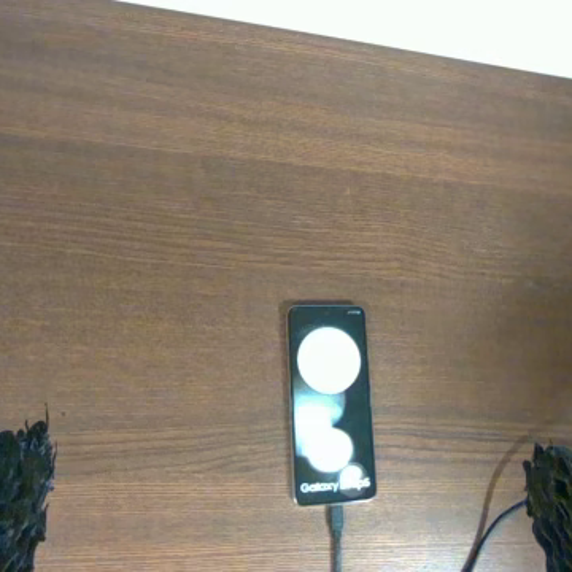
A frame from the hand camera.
Question: To grab the phone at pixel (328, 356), do I steer left or right? Answer in JSON.
Answer: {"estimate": "right"}

